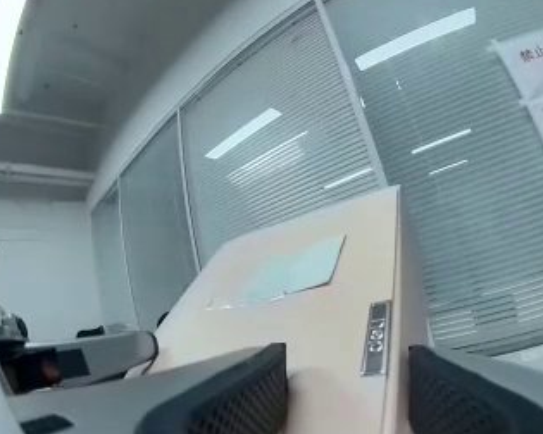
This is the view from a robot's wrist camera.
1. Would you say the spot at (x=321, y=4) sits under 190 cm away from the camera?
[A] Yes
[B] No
A
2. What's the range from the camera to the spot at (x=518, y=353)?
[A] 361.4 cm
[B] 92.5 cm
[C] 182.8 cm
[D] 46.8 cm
D
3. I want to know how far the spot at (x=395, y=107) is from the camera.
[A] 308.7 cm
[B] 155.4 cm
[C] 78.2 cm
C
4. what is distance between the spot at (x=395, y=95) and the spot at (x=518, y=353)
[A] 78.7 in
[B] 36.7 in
B
